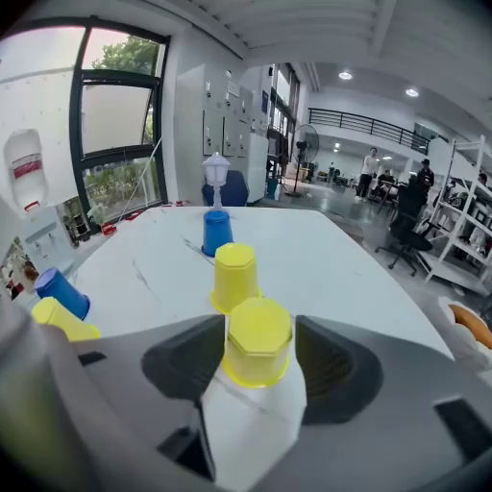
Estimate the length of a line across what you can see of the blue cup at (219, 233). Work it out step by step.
Physical span ≈ 5.2 cm
Edges: (204, 233), (231, 233)
Apparent span = 231 - 204 = 27 px
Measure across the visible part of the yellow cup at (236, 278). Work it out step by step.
Physical span ≈ 4.9 cm
Edges: (214, 278), (256, 278)
Apparent span = 256 - 214 = 42 px
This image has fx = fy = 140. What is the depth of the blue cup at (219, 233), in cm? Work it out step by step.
Depth = focal length * physical span / apparent span = 140 * 5.2 / 27 = 27.0 cm
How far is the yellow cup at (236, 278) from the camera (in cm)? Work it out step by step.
Depth = focal length * physical span / apparent span = 140 * 4.9 / 42 = 16.3 cm
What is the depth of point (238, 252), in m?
0.169
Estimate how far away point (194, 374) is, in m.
0.066
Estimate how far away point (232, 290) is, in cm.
16.5
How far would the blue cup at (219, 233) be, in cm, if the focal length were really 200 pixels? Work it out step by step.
Depth = focal length * physical span / apparent span = 200 * 5.2 / 27 = 38.5 cm
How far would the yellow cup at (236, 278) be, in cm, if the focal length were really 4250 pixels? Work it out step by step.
Depth = focal length * physical span / apparent span = 4250 * 4.9 / 42 = 495.8 cm
